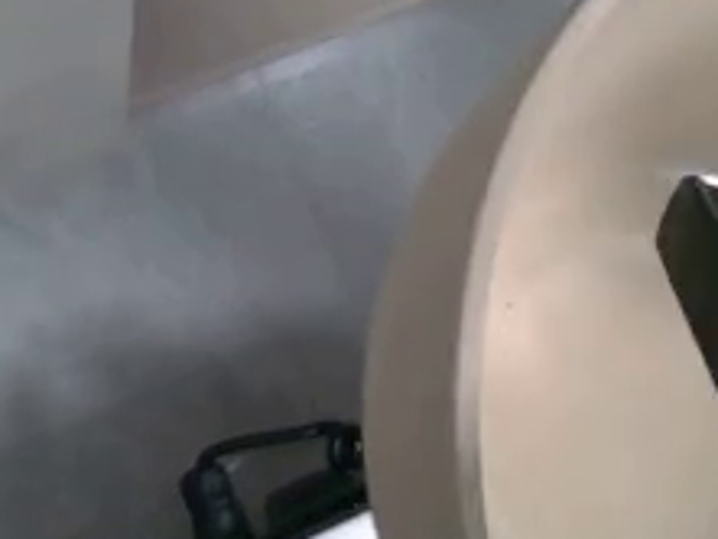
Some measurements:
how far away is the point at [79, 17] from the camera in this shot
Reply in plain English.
From where the picture was taken, the point at [79, 17] is about 429 millimeters away.
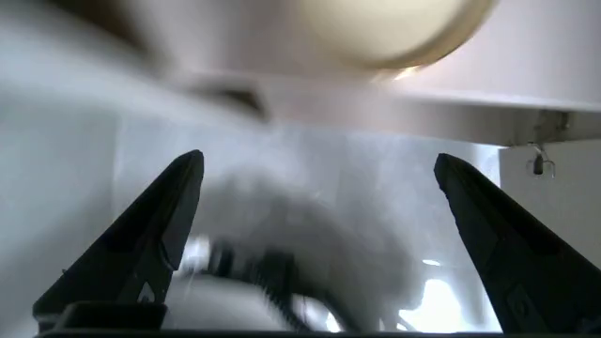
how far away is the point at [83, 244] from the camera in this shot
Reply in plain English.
From where the picture was taken, the point at [83, 244] is about 700 millimeters away.
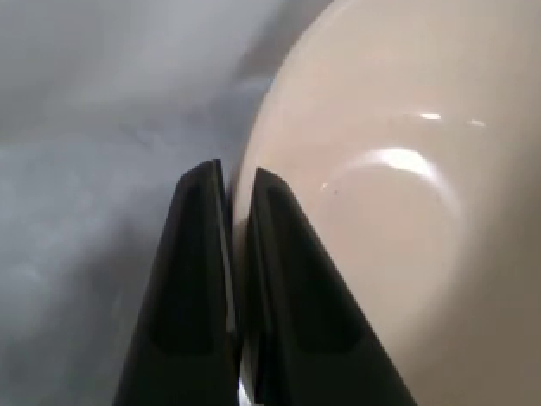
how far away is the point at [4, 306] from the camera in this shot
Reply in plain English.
From where the picture was taken, the point at [4, 306] is about 662 millimeters away.
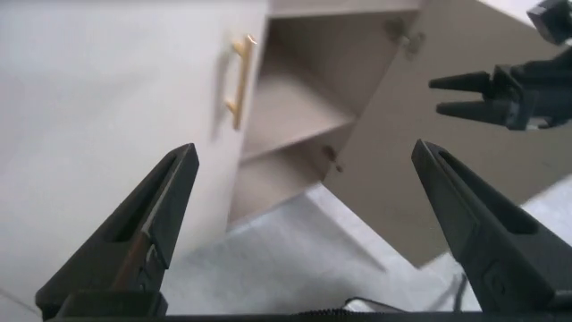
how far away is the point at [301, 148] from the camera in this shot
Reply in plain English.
From where the picture was taken, the point at [301, 148] is about 1025 millimeters away.
